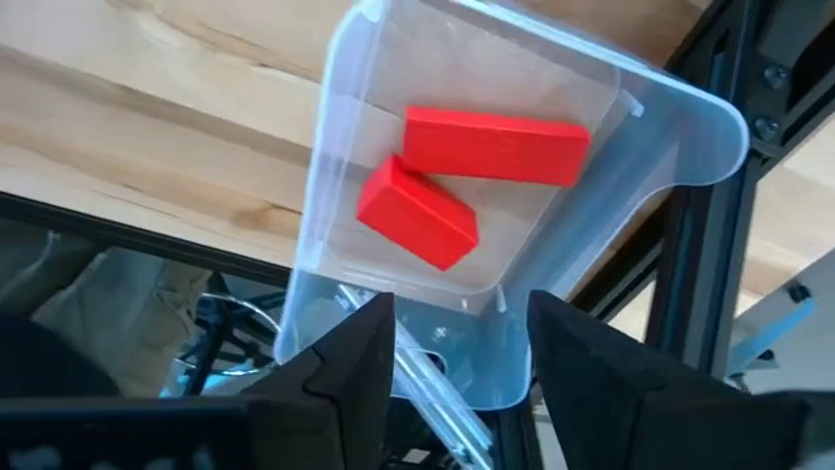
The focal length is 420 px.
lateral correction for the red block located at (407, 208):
Left.
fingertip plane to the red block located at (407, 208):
11 centimetres.
